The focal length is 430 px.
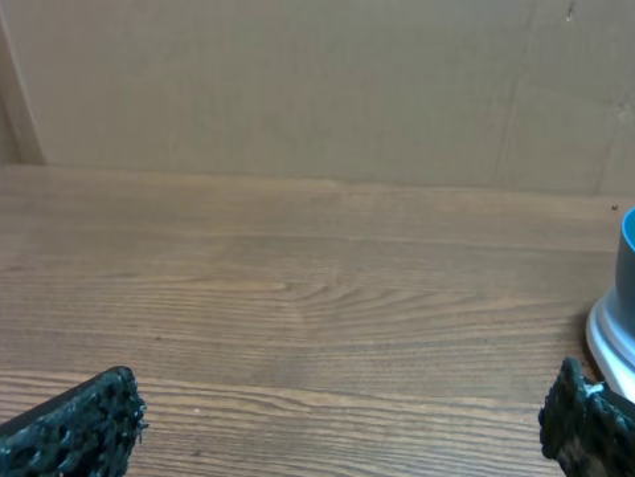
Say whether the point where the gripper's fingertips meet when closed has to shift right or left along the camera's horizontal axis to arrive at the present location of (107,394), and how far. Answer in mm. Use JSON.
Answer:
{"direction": "left", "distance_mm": 48}

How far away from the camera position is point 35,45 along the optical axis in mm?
590

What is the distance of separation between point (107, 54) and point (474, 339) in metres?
0.568

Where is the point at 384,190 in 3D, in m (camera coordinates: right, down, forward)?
(0.093, -0.067, 0.590)

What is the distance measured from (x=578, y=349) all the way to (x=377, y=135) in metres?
0.368

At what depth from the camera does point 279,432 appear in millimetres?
272

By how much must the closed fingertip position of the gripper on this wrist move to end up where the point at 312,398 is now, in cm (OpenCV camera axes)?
(-0.9, 7.5, 19.9)

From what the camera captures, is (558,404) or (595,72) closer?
(558,404)

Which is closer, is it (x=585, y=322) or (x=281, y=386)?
(x=281, y=386)

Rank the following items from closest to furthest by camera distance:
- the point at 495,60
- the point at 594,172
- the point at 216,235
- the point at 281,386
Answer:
the point at 281,386
the point at 216,235
the point at 495,60
the point at 594,172

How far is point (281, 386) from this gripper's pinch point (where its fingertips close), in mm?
222

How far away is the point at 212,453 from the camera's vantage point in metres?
0.261

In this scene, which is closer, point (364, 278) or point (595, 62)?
point (364, 278)

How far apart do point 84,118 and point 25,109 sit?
0.084 metres

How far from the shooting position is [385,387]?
299 millimetres

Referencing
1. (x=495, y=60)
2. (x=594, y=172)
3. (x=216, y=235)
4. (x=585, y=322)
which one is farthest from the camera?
(x=594, y=172)

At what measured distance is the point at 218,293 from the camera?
1.295 feet

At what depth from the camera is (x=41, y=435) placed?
0.232ft

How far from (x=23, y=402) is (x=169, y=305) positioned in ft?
0.392

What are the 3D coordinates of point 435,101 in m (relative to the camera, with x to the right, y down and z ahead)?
(0.155, -0.179, 0.551)

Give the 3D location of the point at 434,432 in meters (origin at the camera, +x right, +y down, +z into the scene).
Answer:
(0.075, 0.123, 0.267)

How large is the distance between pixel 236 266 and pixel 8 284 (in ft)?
0.666

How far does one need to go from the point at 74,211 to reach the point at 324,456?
0.441m

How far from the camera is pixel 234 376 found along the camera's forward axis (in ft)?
1.023

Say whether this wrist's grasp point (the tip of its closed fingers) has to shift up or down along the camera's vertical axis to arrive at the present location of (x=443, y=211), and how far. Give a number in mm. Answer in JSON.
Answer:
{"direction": "up", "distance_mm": 68}

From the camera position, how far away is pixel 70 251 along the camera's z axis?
0.461 m

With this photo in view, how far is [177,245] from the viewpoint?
1.540ft
